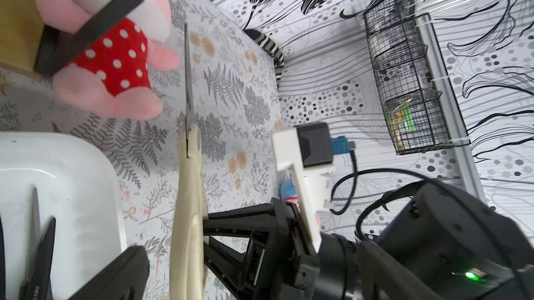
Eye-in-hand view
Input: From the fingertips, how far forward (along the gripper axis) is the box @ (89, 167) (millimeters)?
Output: Roughly 102 mm ahead of the tips.
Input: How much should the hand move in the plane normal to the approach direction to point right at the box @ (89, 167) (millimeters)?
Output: Move 141 mm left and 34 mm down.
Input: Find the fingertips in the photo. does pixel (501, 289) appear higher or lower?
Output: Pixel (501, 289) is lower in the photo.
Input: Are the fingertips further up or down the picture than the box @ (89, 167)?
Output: The fingertips are further down in the picture.
